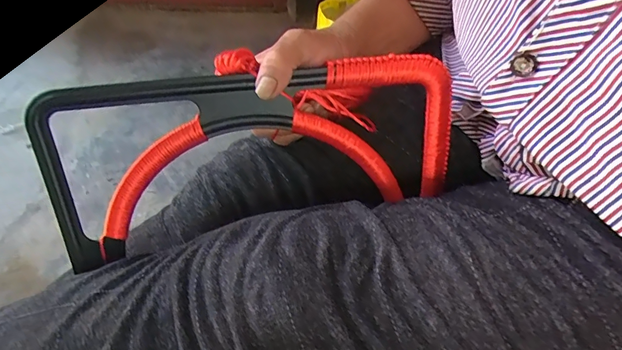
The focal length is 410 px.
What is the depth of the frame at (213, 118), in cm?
34.6
